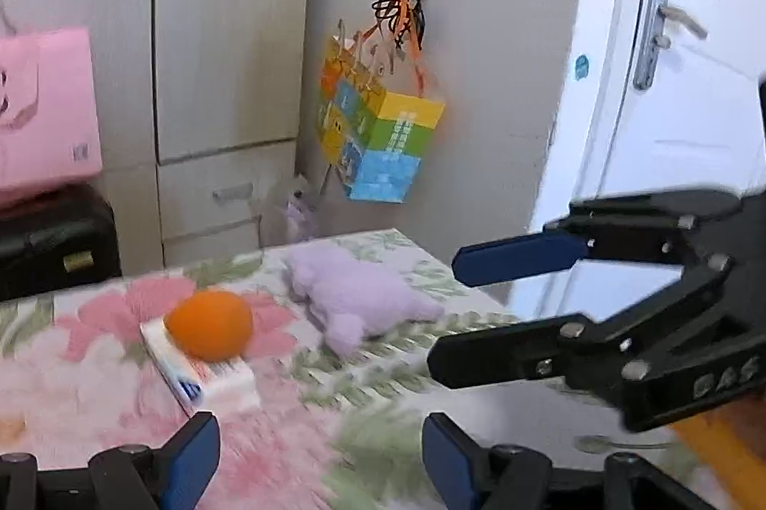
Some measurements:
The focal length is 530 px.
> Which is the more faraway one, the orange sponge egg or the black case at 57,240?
black case
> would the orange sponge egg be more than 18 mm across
yes
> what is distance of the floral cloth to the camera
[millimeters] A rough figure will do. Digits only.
262
